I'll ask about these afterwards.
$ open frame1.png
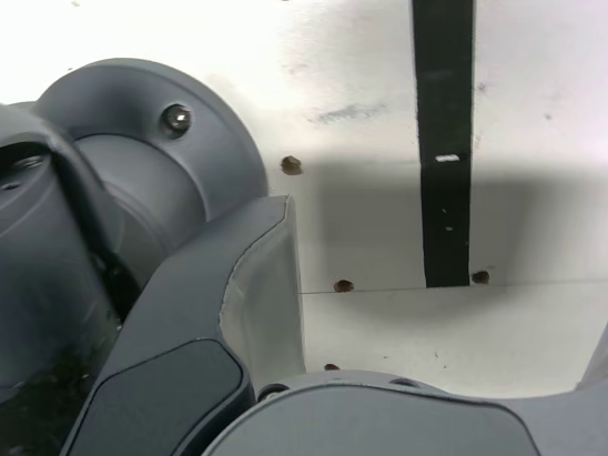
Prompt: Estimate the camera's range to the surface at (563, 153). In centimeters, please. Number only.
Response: 16.7

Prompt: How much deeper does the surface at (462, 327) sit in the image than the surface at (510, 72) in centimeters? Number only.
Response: 7.2

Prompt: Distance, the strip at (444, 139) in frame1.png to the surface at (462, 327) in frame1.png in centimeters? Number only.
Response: 10.6

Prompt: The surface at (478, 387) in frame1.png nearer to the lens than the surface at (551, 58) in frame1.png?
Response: no

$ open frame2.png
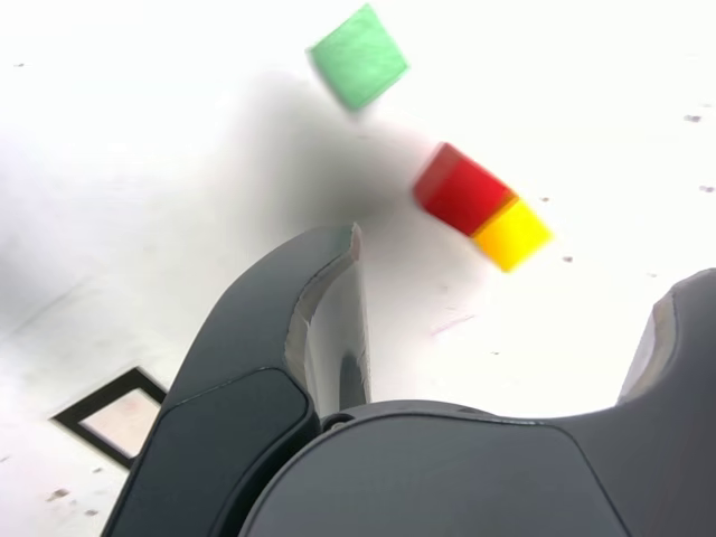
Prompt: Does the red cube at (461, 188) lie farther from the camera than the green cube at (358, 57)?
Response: yes

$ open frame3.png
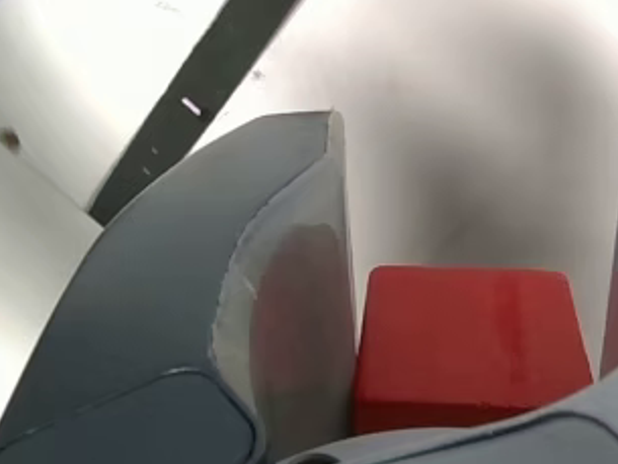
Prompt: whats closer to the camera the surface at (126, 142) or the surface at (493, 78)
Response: surface at (493, 78)

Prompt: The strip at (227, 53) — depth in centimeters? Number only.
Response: 26.7

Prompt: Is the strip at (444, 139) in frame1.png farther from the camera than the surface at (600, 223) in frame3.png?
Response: no

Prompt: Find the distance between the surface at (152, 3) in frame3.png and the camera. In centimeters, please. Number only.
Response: 26.7

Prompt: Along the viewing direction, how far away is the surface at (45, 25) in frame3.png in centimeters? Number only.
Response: 28.3

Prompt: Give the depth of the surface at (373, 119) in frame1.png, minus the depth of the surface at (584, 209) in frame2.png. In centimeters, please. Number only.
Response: -15.0

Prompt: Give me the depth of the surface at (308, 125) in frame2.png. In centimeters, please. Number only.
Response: 27.9

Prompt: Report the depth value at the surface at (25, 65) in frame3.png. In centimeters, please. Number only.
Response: 29.4

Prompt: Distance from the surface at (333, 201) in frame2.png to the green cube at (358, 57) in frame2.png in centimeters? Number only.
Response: 10.3

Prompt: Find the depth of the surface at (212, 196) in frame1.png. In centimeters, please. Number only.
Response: 17.3

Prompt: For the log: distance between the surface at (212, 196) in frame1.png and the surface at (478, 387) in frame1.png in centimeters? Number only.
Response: 19.1

